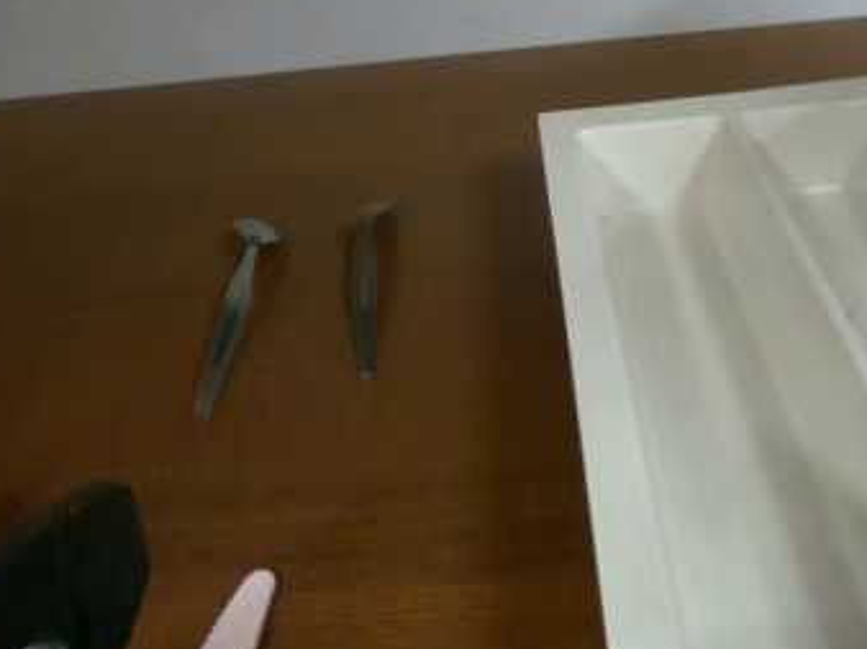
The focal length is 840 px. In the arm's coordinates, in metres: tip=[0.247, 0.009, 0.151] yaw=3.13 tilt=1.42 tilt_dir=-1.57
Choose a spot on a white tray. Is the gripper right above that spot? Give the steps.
White tray: pixel (788, 288)
Where the gripper would land: below the image
Error right in the image ≈ 0.087 m
Error up in the image ≈ 0.198 m
Image right, in the arm's axes = (cos(yaw), sin(yaw)) = (cos(3.13), sin(3.13)) = (-1.000, 0.012)
Image up, in the arm's axes = (-sin(yaw), cos(yaw)) = (-0.012, -1.000)
Move = error right · image right + error up · image up = 0.087 · (-1.000, 0.012) + 0.198 · (-0.012, -1.000) = (-0.089, -0.197) m
Target = tip + move = (0.247, 0.009) + (-0.089, -0.197) = (0.158, -0.188) m
Length of the move = √((-0.089)² + (-0.197)²) = 0.216 m
Lined up (within 0.02 m)? 0.216 ≥ 0.02, so no
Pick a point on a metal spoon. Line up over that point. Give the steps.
Metal spoon: pixel (260, 234)
Where the gripper would land: below the image
Error right in the image ≈ -0.160 m
Error up in the image ≈ 0.294 m
Image right, in the arm's axes = (cos(yaw), sin(yaw)) = (cos(3.13), sin(3.13)) = (-1.000, 0.012)
Image up, in the arm's axes = (-sin(yaw), cos(yaw)) = (-0.012, -1.000)
Move = error right · image right + error up · image up = -0.160 · (-1.000, 0.012) + 0.294 · (-0.012, -1.000) = (0.156, -0.296) m
Target = tip + move = (0.247, 0.009) + (0.156, -0.296) = (0.403, -0.287) m
Length of the move = √(0.156² + (-0.296)²) = 0.335 m
Lined up to begin with (within 0.02 m)? 0.335 ≥ 0.02, so no
